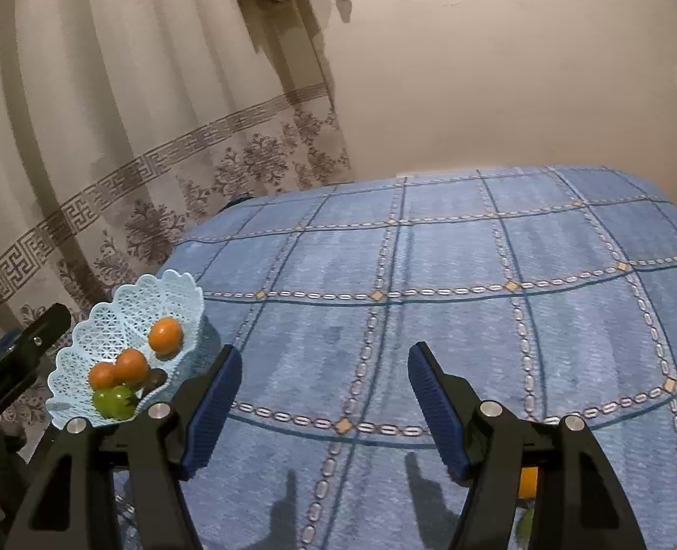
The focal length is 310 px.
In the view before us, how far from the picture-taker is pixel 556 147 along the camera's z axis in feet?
2.673

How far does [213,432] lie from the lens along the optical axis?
0.077 meters

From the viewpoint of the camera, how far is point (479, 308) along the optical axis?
0.791ft

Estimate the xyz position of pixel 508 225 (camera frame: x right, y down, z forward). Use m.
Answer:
(0.196, -0.055, 0.313)

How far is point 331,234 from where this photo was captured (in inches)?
15.33

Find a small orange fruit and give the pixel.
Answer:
(528, 482)

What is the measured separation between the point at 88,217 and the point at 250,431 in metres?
0.364

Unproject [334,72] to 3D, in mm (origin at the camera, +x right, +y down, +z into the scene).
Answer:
(-5, -723, 934)

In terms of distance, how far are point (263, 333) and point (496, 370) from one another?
0.204 meters

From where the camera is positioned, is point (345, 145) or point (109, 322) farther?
point (345, 145)

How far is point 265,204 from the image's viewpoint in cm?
54.8

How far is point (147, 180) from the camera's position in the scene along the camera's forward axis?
44.3cm

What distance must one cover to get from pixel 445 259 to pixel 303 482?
0.782ft

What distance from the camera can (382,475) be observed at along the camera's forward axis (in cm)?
16.0

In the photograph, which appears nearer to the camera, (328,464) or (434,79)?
(328,464)

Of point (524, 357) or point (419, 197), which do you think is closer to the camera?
point (524, 357)

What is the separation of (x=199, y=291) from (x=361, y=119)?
97.6 cm

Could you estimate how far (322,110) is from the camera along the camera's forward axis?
3.269 ft
